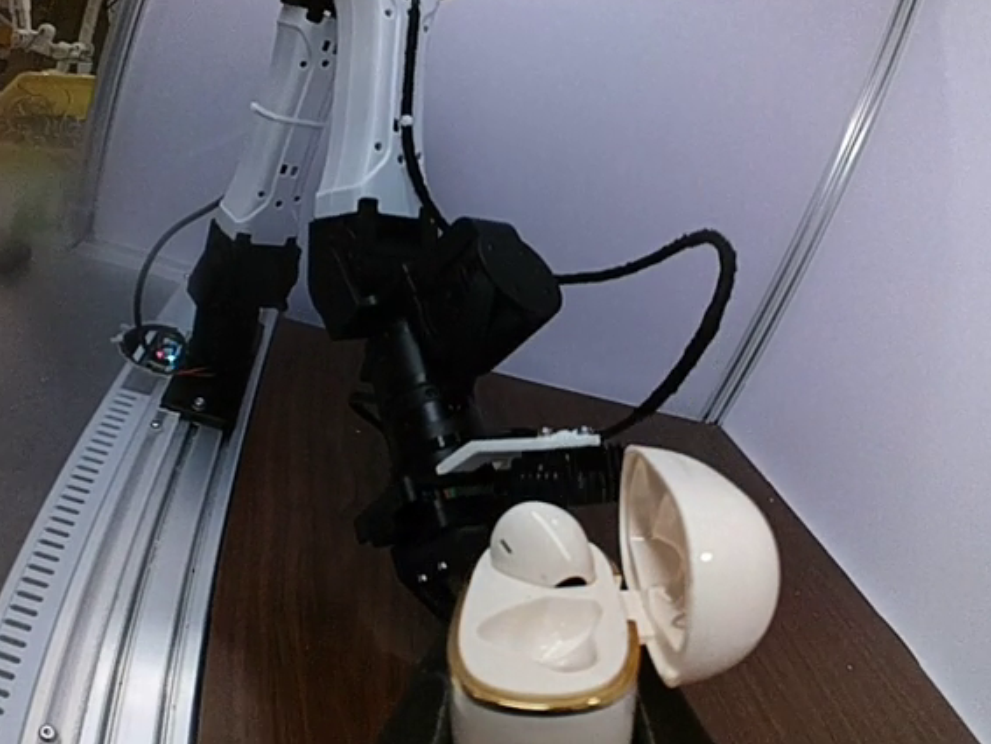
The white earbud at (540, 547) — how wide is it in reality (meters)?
0.015 meters
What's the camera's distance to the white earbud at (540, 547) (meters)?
0.082 meters
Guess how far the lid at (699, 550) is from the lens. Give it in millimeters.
68 millimeters
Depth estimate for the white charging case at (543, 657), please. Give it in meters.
0.066 meters
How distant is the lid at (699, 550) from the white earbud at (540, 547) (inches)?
0.9 inches
